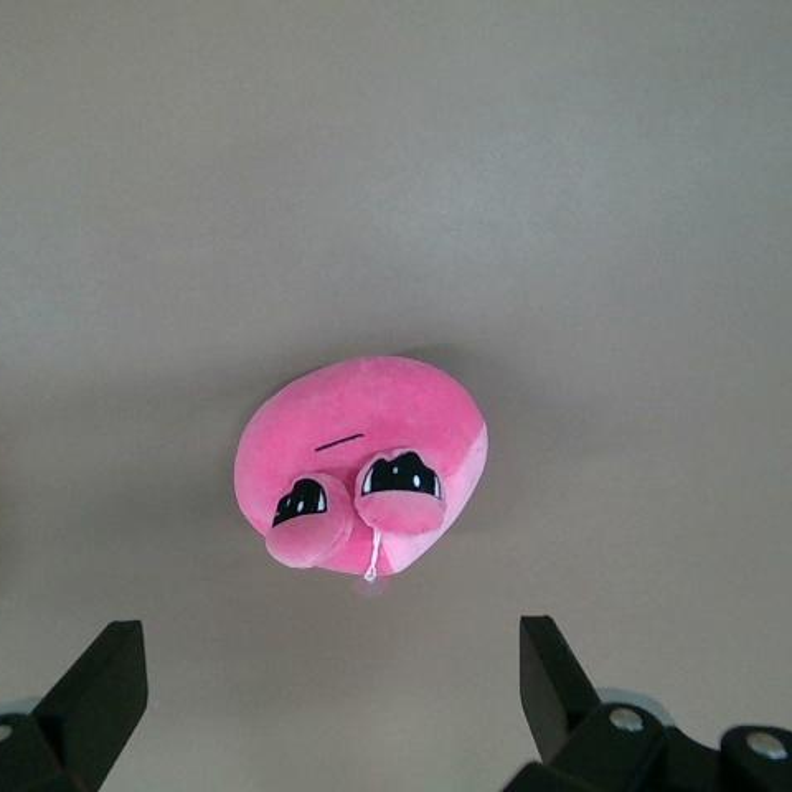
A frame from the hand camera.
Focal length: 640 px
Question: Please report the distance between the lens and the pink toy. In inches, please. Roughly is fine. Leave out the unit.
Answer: 16

